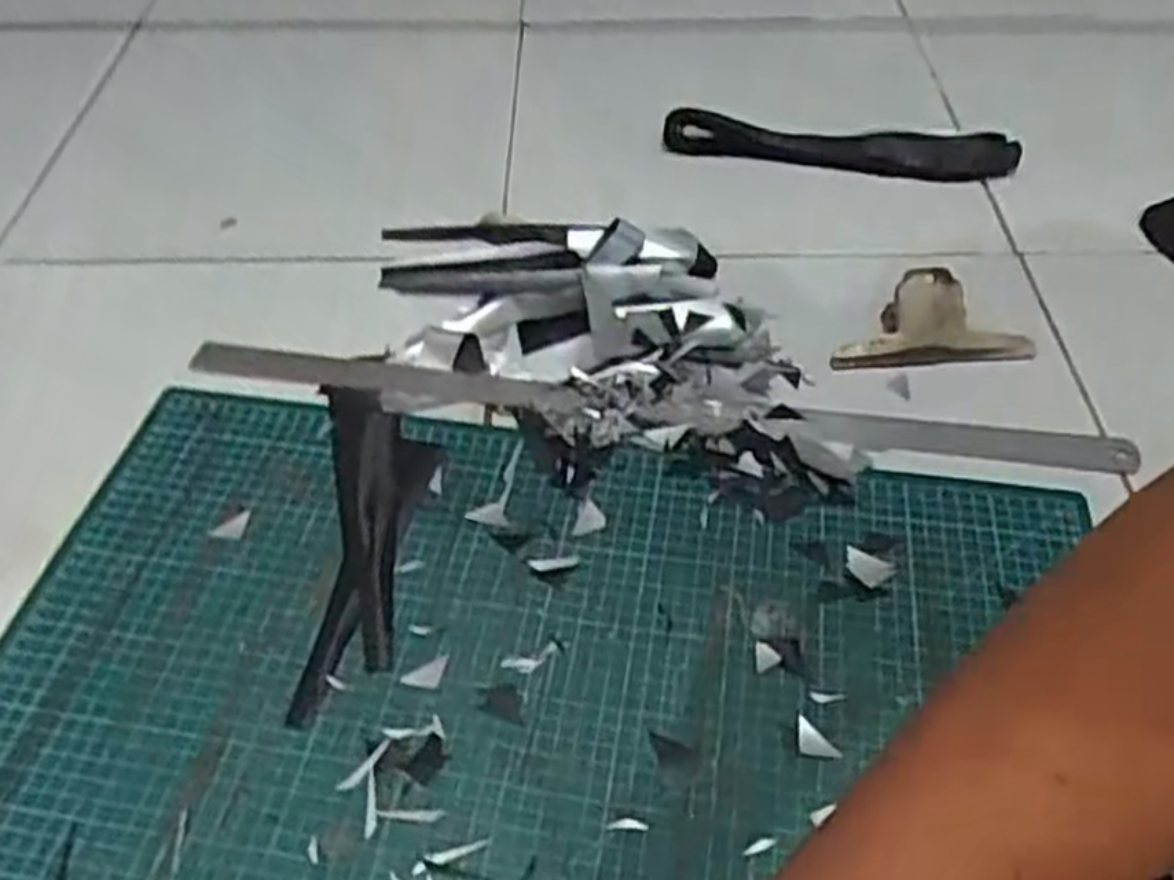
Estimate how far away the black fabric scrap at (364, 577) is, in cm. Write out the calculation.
Edge pixels: (343, 388), (307, 727)
True size: about 20.5 cm
Apparent size = sqrt((343 - 307)^2 + (727 - 388)^2) = 341 px
Focal length: about 1030 px
Distance from the camera = focal length * true size / apparent size = 1030 * 20.5 / 341 = 61.9 cm
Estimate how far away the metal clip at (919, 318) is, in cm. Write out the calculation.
Edge pixels: (829, 360), (1035, 347)
True size: about 14.2 cm
Apparent size = sqrt((1035 - 829)^2 + (360 - 347)^2) = 206 px
Distance from the camera = focal length * true size / apparent size = 1030 * 14.2 / 206 = 71.0 cm
